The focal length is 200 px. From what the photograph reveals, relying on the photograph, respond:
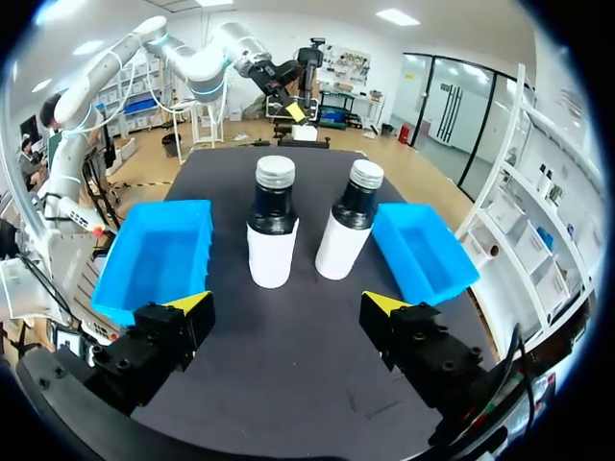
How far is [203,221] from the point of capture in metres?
0.295

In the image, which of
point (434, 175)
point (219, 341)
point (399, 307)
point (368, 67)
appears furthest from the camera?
point (368, 67)

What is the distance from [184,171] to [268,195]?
0.474 meters

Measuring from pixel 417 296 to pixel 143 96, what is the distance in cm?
505.1

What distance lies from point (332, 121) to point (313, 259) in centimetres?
398.2

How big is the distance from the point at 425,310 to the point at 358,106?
4.890m

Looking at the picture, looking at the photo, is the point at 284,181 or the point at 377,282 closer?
the point at 284,181

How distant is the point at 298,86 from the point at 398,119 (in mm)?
3064

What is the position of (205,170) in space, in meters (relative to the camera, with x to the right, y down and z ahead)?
(-0.273, -0.163, 0.552)

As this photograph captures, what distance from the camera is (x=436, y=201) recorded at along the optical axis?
2.134 m

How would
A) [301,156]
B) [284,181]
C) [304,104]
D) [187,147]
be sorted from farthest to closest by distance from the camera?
[187,147], [304,104], [301,156], [284,181]

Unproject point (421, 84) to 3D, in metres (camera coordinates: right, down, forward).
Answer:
(2.640, -2.975, 2.905)

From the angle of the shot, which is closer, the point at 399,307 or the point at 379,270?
the point at 399,307

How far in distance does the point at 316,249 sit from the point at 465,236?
1.632 metres

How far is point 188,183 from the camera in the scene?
0.491m

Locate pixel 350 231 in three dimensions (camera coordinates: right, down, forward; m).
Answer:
(0.070, 0.010, 0.258)

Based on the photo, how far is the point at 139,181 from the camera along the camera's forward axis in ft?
5.719

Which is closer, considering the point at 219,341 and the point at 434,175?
the point at 219,341

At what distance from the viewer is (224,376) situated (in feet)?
0.645

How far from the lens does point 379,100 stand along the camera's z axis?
12.134 ft

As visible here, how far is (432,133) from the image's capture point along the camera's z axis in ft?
10.032

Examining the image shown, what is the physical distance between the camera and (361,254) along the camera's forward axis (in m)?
0.387

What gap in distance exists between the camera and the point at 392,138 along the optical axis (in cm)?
379.8
